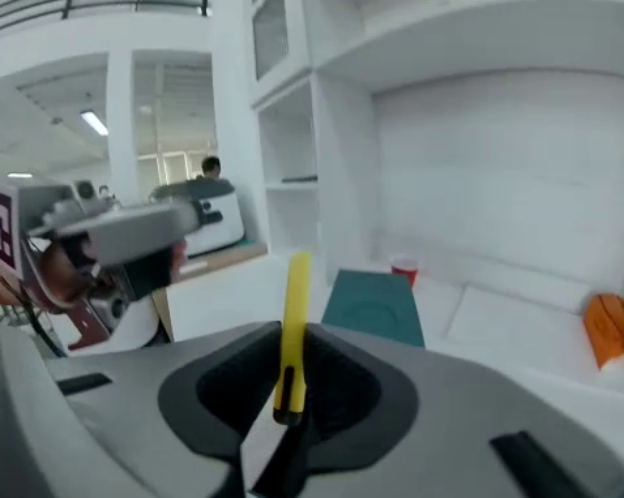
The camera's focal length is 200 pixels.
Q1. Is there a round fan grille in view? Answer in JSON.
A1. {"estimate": false}

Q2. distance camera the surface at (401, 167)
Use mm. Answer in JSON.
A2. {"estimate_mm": 474}

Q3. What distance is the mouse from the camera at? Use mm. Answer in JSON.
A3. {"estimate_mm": null}

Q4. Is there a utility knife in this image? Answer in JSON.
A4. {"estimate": true}

